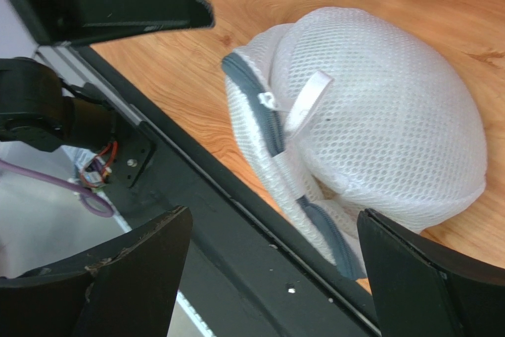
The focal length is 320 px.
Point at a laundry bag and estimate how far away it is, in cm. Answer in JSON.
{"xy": [358, 124], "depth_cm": 18.4}
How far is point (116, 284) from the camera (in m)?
0.083
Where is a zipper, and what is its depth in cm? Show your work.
Position in the image: (235, 66)
Opposite edges: (231, 53), (284, 147)
Apparent size = √((284 − 231)² + (147 − 53)²) = 108 px
Real size ≈ 5.9 cm
Distance = focal length × real size ÷ apparent size = 320 × 5.9 ÷ 108 = 17.5 cm
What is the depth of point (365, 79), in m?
0.192
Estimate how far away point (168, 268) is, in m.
0.121
